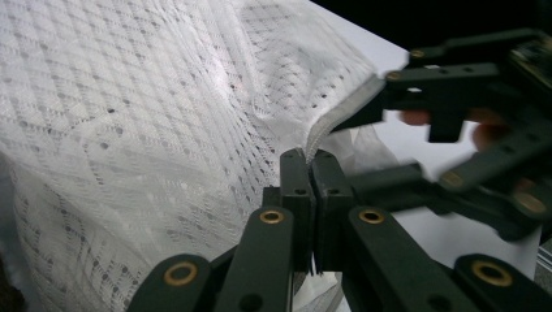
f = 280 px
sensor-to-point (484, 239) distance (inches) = 8.4
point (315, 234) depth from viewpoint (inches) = 3.2
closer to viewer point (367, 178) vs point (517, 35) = point (367, 178)
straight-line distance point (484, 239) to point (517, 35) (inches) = 6.0
